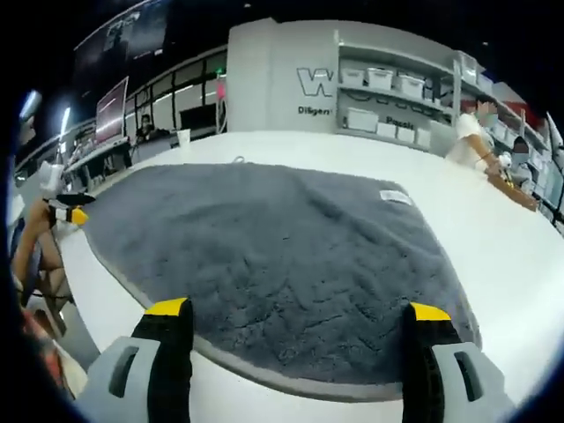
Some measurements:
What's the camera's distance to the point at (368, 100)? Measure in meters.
1.80 metres
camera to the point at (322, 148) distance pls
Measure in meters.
0.74 metres
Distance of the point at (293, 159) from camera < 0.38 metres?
No
